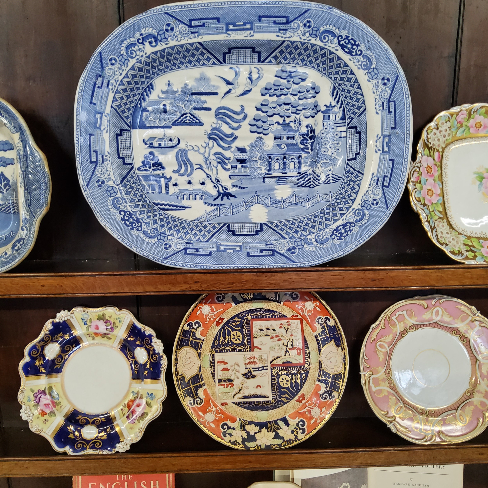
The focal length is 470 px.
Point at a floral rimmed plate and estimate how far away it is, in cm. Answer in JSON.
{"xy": [260, 367], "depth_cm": 70.3}
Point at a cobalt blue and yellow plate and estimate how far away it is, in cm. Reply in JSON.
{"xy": [92, 380], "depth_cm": 69.9}
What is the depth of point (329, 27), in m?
0.612
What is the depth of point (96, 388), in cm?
69.9
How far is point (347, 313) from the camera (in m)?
0.731
